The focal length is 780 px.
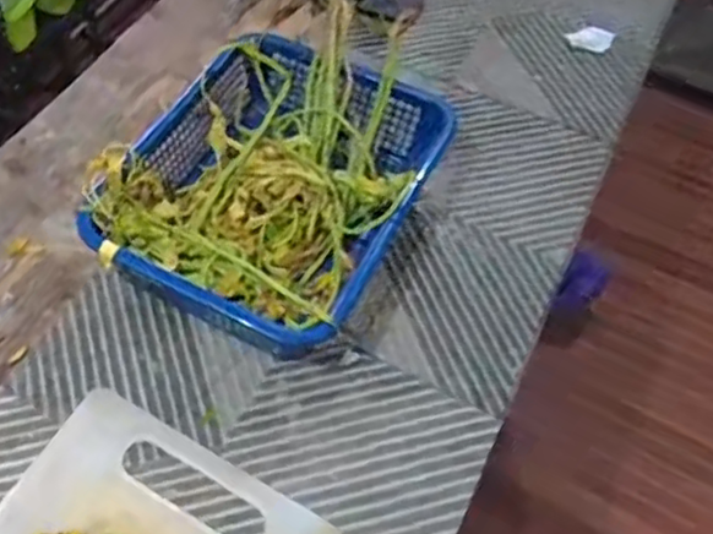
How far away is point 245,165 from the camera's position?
79.0 cm

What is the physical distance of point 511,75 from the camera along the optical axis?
3.234ft

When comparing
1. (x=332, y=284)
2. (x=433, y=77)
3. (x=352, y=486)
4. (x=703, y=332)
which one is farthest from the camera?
(x=433, y=77)

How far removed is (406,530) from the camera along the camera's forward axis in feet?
2.117

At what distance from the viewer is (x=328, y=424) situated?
68.8 centimetres

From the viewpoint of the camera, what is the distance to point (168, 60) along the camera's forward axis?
931 millimetres

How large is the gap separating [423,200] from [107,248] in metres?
0.350

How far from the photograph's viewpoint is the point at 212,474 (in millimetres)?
639

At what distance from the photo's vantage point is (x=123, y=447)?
25.13 inches

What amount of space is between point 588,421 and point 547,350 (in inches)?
2.65

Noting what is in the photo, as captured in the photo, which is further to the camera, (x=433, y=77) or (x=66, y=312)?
(x=433, y=77)

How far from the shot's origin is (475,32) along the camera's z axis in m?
1.038

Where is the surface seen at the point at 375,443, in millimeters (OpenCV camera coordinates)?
(15, 153, 686)

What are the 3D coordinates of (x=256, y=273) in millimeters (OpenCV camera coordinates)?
(-94, 6, 726)

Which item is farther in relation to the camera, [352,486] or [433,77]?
[433,77]

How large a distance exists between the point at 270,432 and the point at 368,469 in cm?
8.8

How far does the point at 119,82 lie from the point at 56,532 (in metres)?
0.518

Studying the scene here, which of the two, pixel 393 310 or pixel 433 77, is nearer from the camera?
pixel 393 310

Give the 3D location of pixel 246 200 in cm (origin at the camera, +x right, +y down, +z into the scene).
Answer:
(-10.7, -6.5, 75.3)

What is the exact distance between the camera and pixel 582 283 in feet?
1.931

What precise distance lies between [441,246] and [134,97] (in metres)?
0.390

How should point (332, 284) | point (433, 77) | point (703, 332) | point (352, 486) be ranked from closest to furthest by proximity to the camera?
1. point (703, 332)
2. point (352, 486)
3. point (332, 284)
4. point (433, 77)

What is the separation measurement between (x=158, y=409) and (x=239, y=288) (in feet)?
0.444
